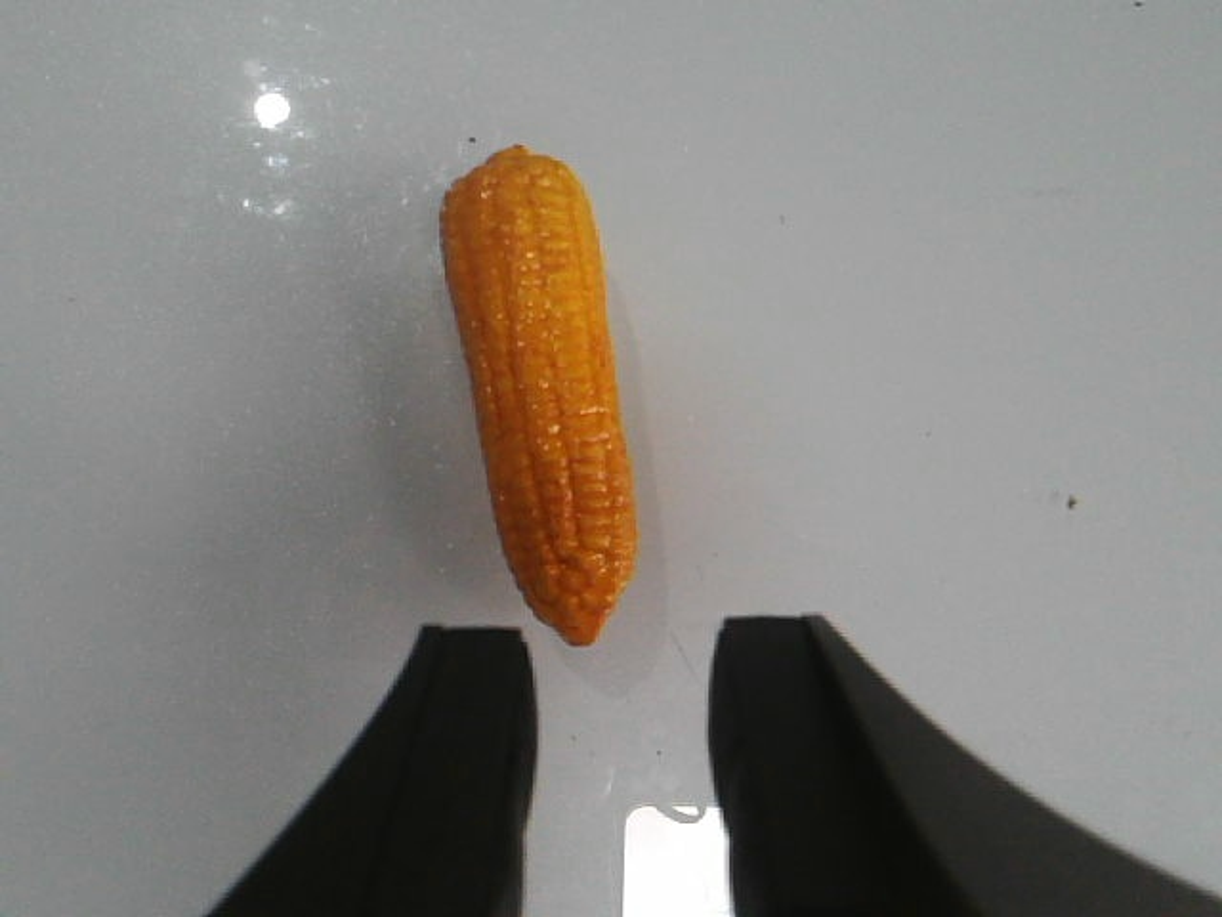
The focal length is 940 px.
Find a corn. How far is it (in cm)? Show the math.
Position in the image: (520, 237)
Endpoints: (504, 150), (586, 641)
Span in the image = sqrt((586 - 504)**2 + (641 - 150)**2) = 498 px
Real span ~ 13.6 cm
Distance = focal length * real span / span in the image = 940 * 13.6 / 498 = 25.7 cm
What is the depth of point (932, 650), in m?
0.279
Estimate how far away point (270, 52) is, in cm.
30.0
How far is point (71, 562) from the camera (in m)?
0.269
